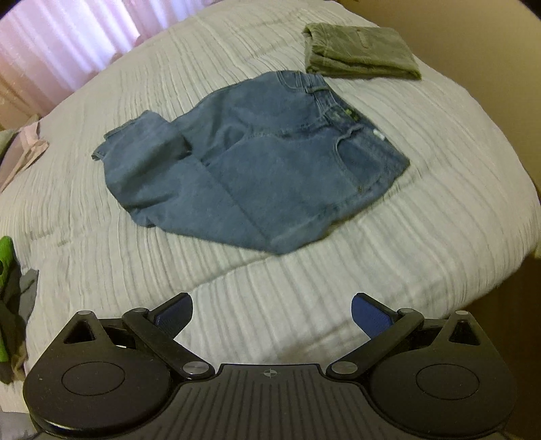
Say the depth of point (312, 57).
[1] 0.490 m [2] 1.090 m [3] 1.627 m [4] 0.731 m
[1] 0.490 m
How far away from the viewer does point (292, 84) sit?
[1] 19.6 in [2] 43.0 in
[1] 19.6 in
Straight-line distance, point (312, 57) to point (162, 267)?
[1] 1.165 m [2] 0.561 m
[2] 0.561 m
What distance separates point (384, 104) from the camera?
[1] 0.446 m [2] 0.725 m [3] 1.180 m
[1] 0.446 m
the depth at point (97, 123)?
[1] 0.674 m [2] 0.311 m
[1] 0.674 m
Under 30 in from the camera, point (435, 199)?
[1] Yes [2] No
[1] Yes
